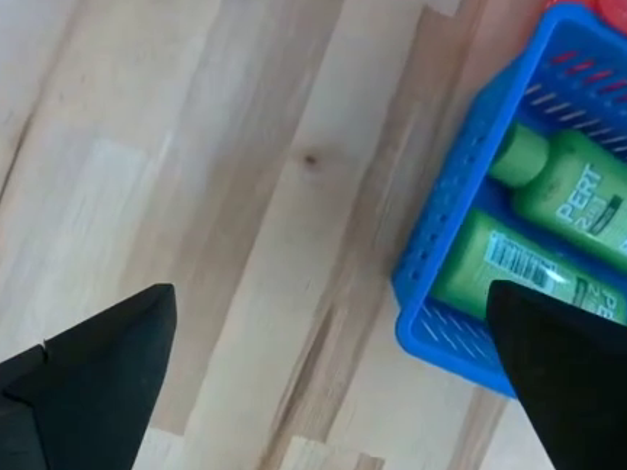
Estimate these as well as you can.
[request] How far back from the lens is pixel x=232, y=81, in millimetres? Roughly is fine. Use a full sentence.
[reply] Pixel x=232, y=81 lies at roughly 178 millimetres from the camera.
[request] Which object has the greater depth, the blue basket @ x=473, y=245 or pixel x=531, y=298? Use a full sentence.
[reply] As for the blue basket @ x=473, y=245 and pixel x=531, y=298, the farther away is the blue basket @ x=473, y=245.
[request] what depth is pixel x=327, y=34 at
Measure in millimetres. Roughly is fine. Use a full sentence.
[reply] Measured from the camera, pixel x=327, y=34 is 181 millimetres away.
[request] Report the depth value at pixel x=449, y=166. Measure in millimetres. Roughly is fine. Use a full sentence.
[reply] The depth of pixel x=449, y=166 is 181 millimetres.
